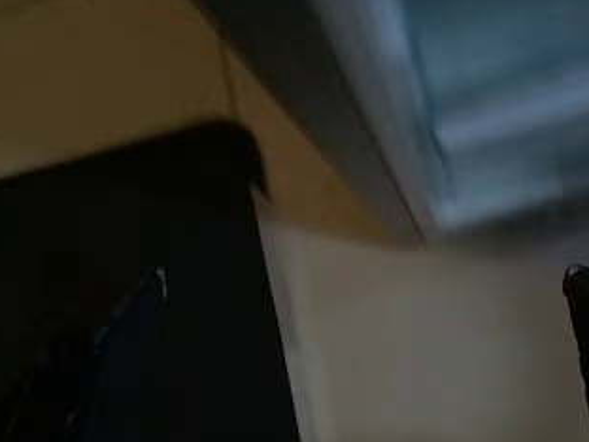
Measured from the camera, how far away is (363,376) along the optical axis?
2.148ft

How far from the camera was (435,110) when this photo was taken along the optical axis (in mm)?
368

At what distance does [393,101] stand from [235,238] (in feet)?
1.412

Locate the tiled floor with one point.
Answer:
[472, 390]

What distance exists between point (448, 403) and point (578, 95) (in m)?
0.348

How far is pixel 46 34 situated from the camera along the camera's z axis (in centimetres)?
84.0

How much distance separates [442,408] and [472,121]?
0.342 metres

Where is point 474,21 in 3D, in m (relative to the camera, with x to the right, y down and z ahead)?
(0.090, -0.099, 0.378)

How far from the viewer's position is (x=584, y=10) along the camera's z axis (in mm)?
365

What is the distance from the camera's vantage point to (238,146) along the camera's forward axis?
0.727 metres

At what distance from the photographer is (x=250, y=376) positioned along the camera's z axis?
26.74 inches

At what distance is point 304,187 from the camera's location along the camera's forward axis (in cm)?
70.1

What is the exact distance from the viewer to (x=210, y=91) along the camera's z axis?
758 mm

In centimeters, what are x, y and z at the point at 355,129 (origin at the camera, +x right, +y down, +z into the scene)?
(2.3, -3.4, 29.0)
